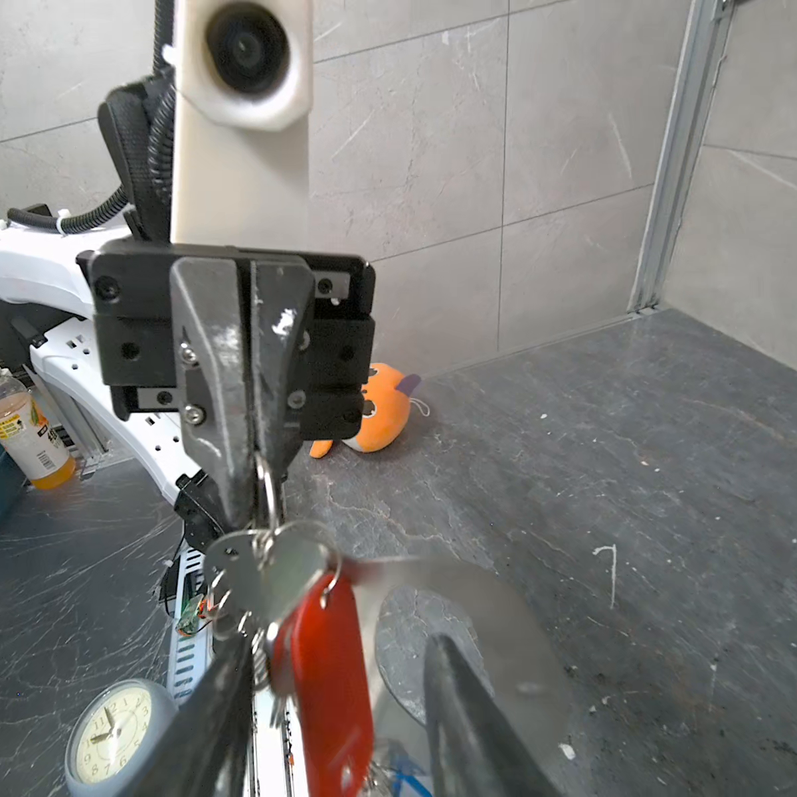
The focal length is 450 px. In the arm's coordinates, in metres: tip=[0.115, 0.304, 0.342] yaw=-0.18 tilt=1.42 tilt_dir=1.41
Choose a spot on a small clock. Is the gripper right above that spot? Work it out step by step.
Small clock: pixel (119, 731)
Spot straight below the gripper: (333, 653)
Gap right in the image: about -0.226 m
Gap up in the image: about 0.106 m, ignoring height (the point only appears below the landing spot because of the viewpoint)
Image right, in the arm's axes = (cos(yaw), sin(yaw)) = (cos(-0.18), sin(-0.18)) = (0.984, -0.179)
Image up, in the arm's axes = (-sin(yaw), cos(yaw)) = (0.179, 0.984)
Move = gap right * image right + gap up * image up = -0.226 * (0.984, -0.179) + 0.106 * (0.179, 0.984) = (-0.203, 0.145) m
Target = tip + move = (0.115, 0.304) + (-0.203, 0.145) = (-0.088, 0.449) m
Length of the move = sqrt((-0.203)^2 + 0.145^2) = 0.249 m
Lined up (within 0.02 m)? 0.249 >= 0.02, so no
